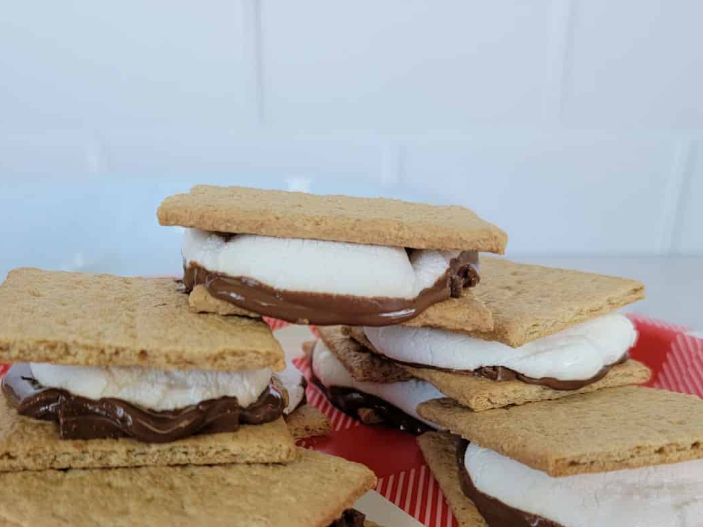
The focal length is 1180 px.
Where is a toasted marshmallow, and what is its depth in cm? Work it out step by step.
Position in the image: (318, 265)
Endpoints: (182, 250), (441, 274)
Size in pixels = √((441 − 182)² + (274 − 250)²) = 260 px
Real size ≈ 5.3 cm
Depth = focal length × real size / size in pixels = 1180 × 5.3 / 260 = 24.1 cm
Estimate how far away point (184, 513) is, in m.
0.216
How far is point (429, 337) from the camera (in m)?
0.273
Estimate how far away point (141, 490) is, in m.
0.224
